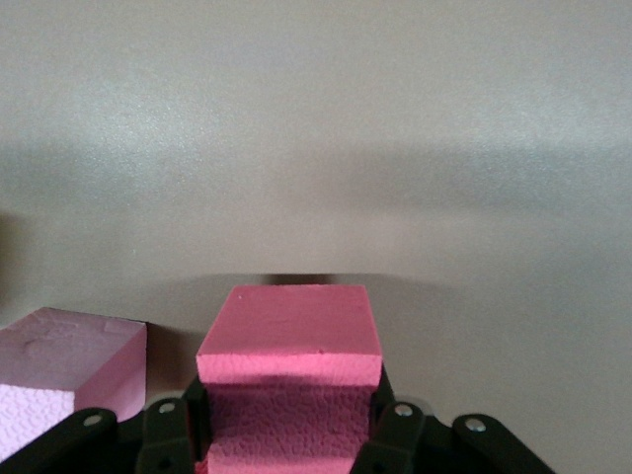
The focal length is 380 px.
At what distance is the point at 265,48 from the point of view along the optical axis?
0.590ft

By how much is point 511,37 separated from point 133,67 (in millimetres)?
179

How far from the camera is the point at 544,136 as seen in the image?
18.7cm

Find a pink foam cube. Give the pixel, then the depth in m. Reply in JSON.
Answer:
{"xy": [290, 341], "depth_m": 0.128}

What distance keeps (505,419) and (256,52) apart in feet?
0.79

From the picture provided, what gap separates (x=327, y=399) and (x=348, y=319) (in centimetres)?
3.0

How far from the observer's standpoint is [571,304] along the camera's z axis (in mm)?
206

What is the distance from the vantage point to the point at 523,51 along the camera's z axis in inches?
7.05

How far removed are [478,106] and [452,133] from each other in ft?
0.06

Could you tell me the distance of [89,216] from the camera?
198mm

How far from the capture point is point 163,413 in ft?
0.36

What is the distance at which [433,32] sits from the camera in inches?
6.99

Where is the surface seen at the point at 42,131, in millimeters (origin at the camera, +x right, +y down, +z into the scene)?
(-137, -54, 188)

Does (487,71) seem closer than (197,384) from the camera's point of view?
No

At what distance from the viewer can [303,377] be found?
123 millimetres

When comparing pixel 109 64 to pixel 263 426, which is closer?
pixel 263 426

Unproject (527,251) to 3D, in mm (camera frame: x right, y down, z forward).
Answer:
(109, 5, 199)

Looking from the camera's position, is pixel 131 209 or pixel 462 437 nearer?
pixel 462 437
